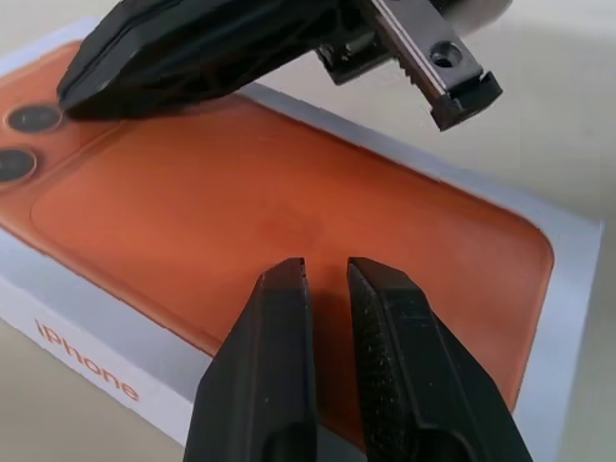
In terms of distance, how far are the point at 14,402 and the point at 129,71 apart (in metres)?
0.08

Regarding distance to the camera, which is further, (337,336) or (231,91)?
(231,91)

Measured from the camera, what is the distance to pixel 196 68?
12.2 cm

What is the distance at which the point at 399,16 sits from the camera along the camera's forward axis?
0.363 ft

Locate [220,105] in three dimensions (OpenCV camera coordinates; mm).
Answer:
(-26, -38, 147)

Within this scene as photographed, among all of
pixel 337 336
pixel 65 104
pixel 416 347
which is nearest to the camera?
pixel 416 347

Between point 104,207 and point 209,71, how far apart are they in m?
0.04

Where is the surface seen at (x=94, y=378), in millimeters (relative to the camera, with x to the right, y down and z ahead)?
(-47, 32, 105)

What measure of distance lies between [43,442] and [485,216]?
0.378 ft

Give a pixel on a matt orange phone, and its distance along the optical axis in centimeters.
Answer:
(293, 210), 12.4 centimeters

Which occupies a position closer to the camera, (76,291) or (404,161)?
(76,291)

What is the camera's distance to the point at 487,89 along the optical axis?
0.11 metres

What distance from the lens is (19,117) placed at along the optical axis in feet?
0.44

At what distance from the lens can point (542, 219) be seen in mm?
129

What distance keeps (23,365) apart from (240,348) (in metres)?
0.07

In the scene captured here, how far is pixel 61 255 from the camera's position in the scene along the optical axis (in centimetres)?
10.8

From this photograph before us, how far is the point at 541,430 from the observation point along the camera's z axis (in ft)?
0.30

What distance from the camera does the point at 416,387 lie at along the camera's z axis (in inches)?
2.47
